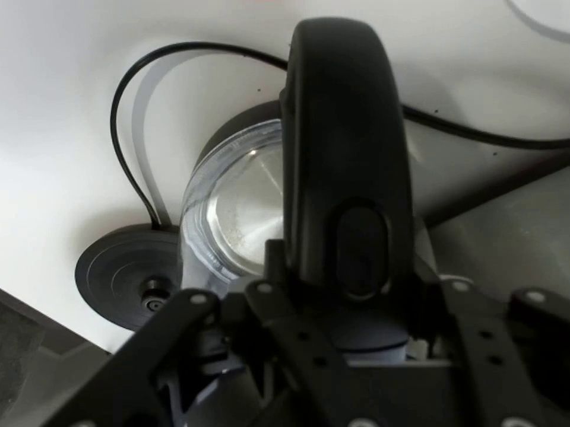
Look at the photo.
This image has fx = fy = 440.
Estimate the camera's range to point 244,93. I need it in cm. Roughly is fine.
28cm
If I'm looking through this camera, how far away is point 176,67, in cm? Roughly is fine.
27cm
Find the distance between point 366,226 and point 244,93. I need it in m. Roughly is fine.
0.17m
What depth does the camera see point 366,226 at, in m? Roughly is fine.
0.14m
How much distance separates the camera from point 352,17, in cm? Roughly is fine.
26cm
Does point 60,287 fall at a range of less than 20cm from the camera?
no
